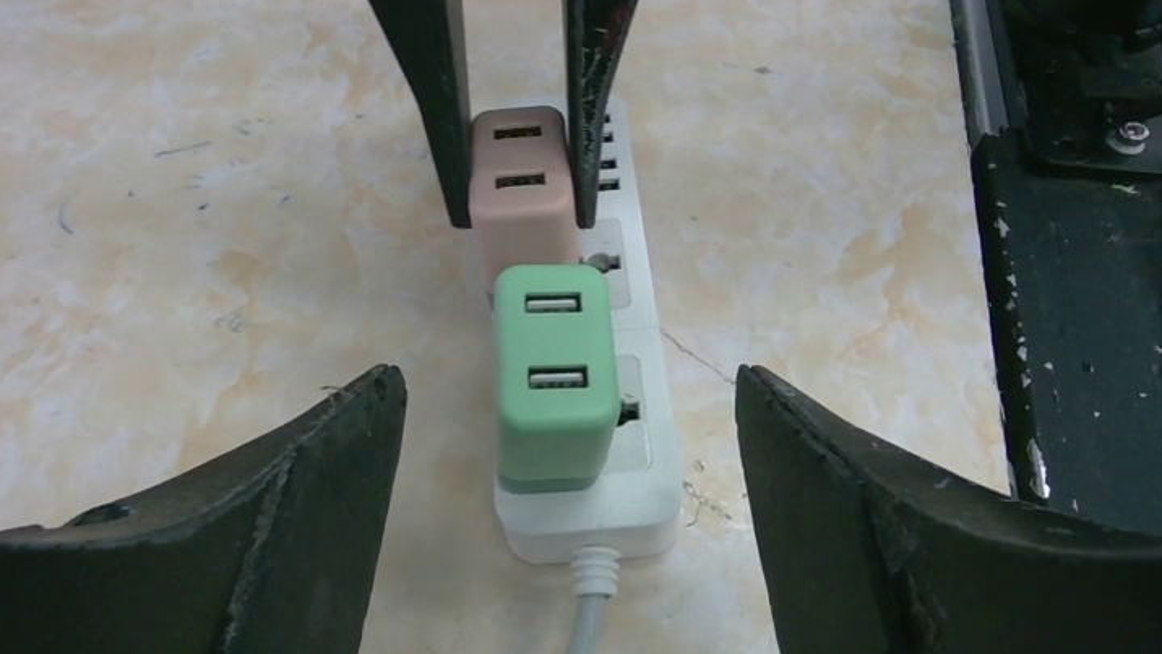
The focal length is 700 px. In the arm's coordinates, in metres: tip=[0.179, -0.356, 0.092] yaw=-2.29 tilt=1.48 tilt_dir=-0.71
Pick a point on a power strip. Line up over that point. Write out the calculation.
Power strip: at (620, 513)
Where the gripper would land: (568, 384)
Gap right in the image ≈ 0.008 m
Gap up in the image ≈ -0.013 m
Image right, in the arm's axes = (cos(yaw), sin(yaw)) = (cos(-2.29), sin(-2.29)) = (-0.659, -0.752)
Image up, in the arm's axes = (-sin(yaw), cos(yaw)) = (0.752, -0.659)
Move = gap right × image right + gap up × image up = 0.008 × (-0.659, -0.752) + (-0.013) × (0.752, -0.659) = (-0.015, 0.003) m
New position = tip + move = (0.179, -0.356) + (-0.015, 0.003) = (0.164, -0.353) m
Length of the move = √((-0.015)² + 0.003²) = 0.015 m
Lined up before the move (within 0.02 m)? 0.015 < 0.02, so yes
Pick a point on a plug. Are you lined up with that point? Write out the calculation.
Plug: at (554, 327)
Where the gripper would land: (568, 384)
Gap right in the image ≈ -0.002 m
Gap up in the image ≈ 0.011 m
Image right, in the arm's axes = (cos(yaw), sin(yaw)) = (cos(-2.29), sin(-2.29)) = (-0.659, -0.752)
Image up, in the arm's axes = (-sin(yaw), cos(yaw)) = (0.752, -0.659)
Move = gap right × image right + gap up × image up = -0.002 × (-0.659, -0.752) + 0.011 × (0.752, -0.659) = (0.010, -0.006) m
New position = tip + move = (0.179, -0.356) + (0.010, -0.006) = (0.189, -0.362) m
Length of the move = √(0.010² + (-0.006)²) = 0.012 m
Lined up (within 0.02 m)? 0.012 < 0.02, so yes
